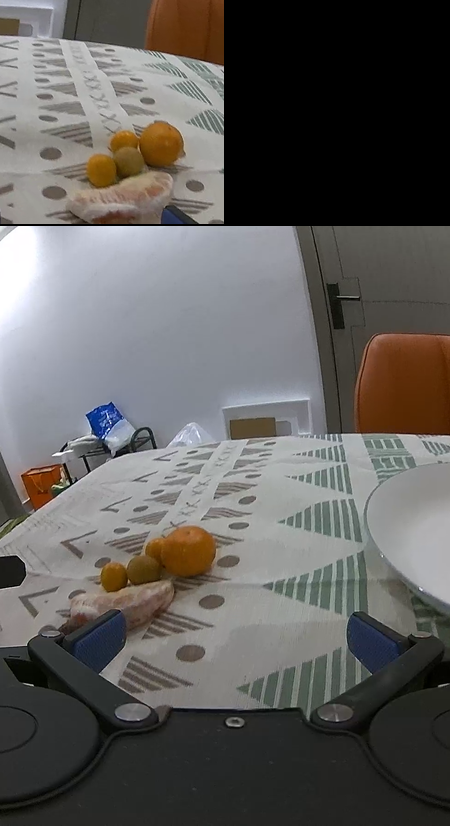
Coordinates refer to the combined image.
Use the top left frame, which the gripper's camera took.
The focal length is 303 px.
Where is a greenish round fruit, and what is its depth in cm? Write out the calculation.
Location: (128, 161)
Opposite edges: (115, 165), (142, 157)
Apparent size = sqrt((142 - 115)^2 + (165 - 157)^2) = 28 px
Actual size ≈ 2.4 cm
Distance = focal length * actual size / apparent size = 303 * 2.4 / 28 = 26.0 cm
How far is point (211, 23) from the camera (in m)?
0.814
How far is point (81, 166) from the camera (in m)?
0.261
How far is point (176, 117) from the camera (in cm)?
35.0
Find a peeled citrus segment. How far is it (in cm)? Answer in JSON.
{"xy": [120, 199], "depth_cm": 21.0}
